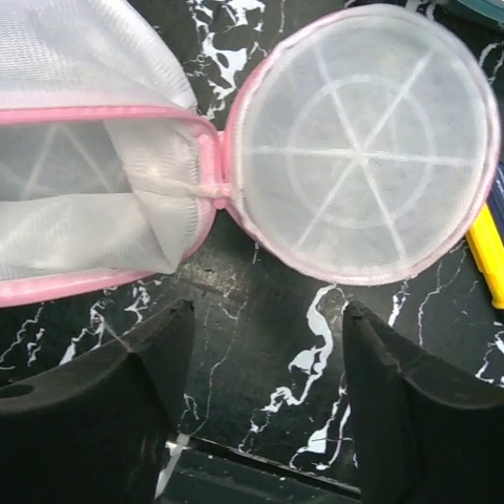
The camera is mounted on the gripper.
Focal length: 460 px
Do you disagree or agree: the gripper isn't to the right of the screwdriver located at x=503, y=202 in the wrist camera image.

agree

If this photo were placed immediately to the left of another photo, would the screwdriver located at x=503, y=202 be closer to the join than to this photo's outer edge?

yes

